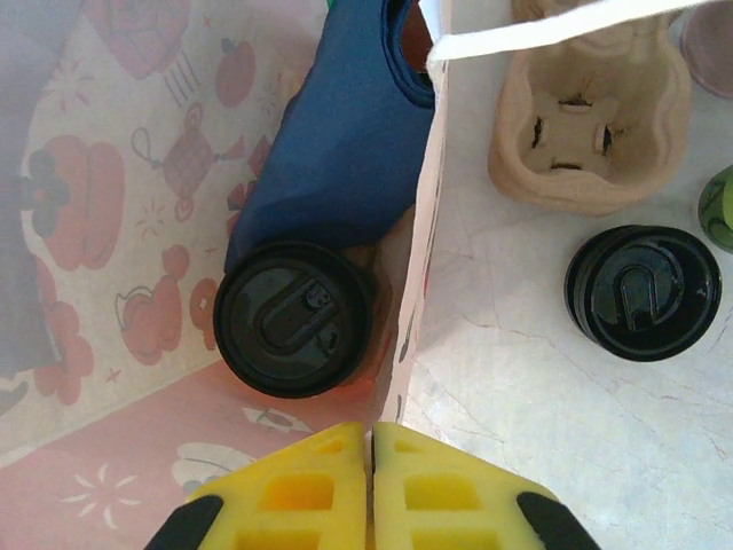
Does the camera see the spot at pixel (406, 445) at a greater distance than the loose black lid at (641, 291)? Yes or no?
No
